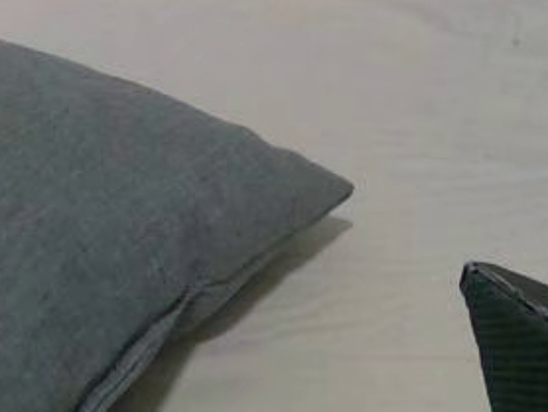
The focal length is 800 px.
Work out how far the surface at (0,211) is from the camera's viewpoint.
A: 231 mm
B: 113 mm
C: 27 mm
D: 55 mm
Answer: A
Is the surface at (503,243) more in the foreground than the surface at (121,302)?
A: Yes
B: No
Answer: B
please estimate depth for the surface at (296,409)
A: 429 mm
B: 714 mm
C: 258 mm
D: 1188 mm
Answer: C
What distance is there between the surface at (539,347) and the surface at (296,409)?
A: 38 mm
B: 168 mm
C: 62 mm
D: 102 mm
Answer: B
Seen from the camera, which is farther off, the surface at (539,347) or the surface at (306,282)?
A: the surface at (306,282)
B: the surface at (539,347)
Answer: A
Camera-to-surface at (438,79) range?
A: 172 mm
B: 446 mm
C: 718 mm
D: 277 mm
Answer: B
Straight-line distance, the surface at (438,79) to the surface at (503,243)?
A: 148 mm
B: 249 mm
Answer: A
